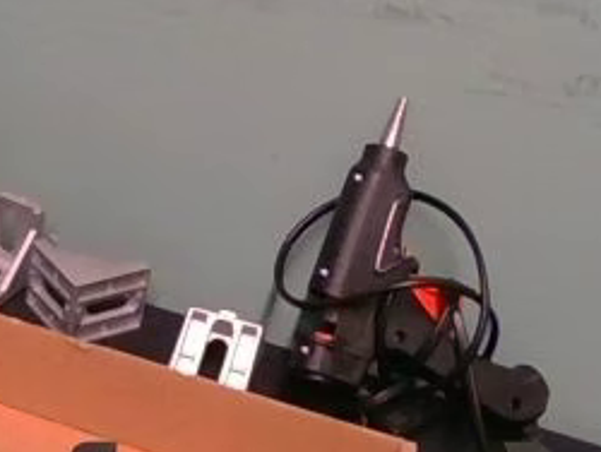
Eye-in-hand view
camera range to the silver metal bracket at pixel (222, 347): 41.0 cm.
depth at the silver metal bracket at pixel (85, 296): 40.9 cm.
